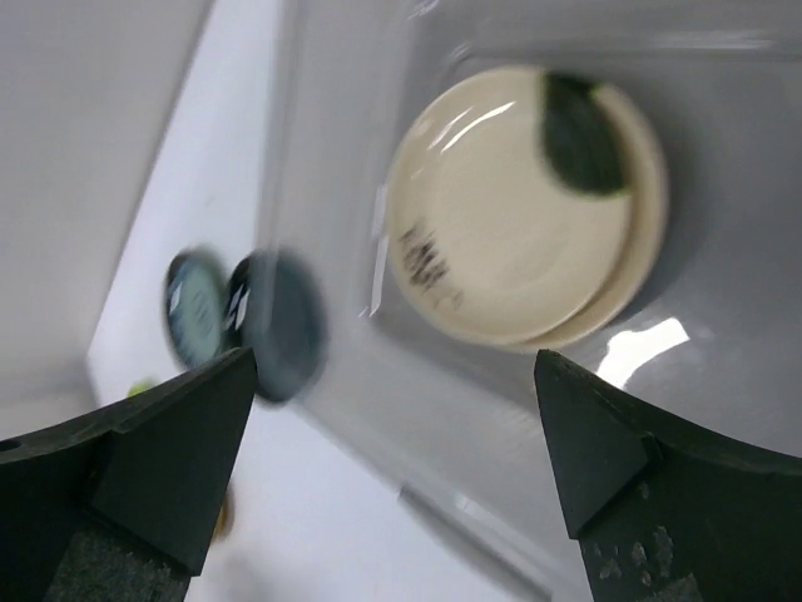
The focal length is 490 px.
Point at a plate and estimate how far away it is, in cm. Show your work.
Location: (510, 197)
Endpoints: (508, 67), (508, 344)
Apparent size = 344 - 67 = 277 px
Physical size ≈ 14.6 cm
Depth = focal length * physical size / apparent size = 490 * 14.6 / 277 = 25.8 cm
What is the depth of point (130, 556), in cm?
8.5
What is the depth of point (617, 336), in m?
0.27
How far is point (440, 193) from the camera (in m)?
0.29
